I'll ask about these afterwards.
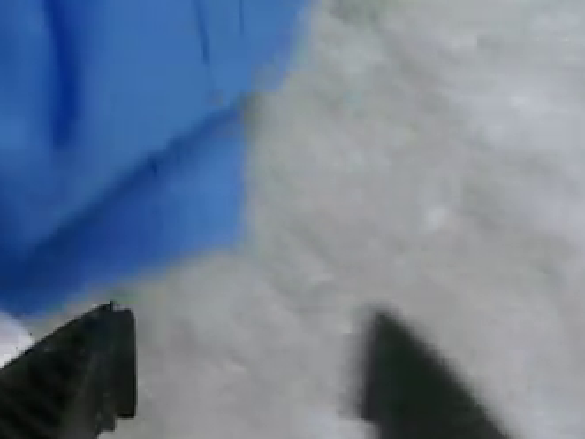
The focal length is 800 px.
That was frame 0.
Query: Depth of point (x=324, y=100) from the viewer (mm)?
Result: 161 mm.
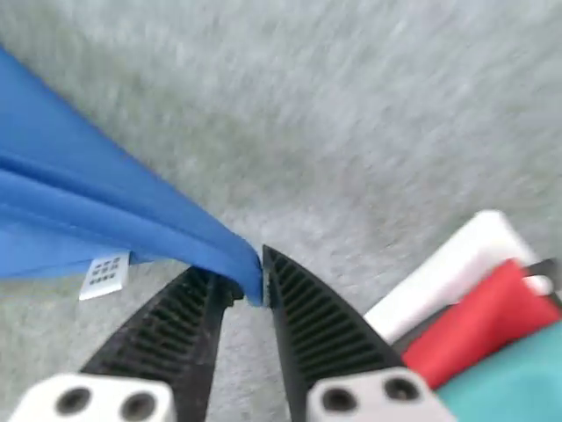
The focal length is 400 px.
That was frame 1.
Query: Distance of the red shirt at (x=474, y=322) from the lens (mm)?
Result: 177 mm.
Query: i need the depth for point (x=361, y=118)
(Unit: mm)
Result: 184 mm.
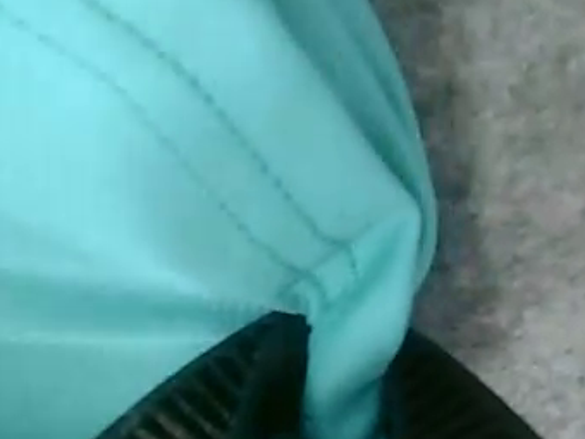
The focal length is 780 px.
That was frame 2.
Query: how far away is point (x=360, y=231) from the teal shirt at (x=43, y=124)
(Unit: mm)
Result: 46 mm.
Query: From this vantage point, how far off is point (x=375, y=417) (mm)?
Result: 112 mm.
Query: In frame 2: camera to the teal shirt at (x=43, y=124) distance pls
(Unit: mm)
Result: 112 mm.
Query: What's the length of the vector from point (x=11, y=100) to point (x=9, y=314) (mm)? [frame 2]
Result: 38 mm.
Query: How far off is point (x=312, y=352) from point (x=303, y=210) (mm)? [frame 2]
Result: 21 mm.
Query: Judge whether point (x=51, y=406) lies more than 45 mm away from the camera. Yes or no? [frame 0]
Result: Yes.
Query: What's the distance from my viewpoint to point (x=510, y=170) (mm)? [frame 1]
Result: 196 mm.
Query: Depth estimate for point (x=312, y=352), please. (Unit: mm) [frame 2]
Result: 116 mm.
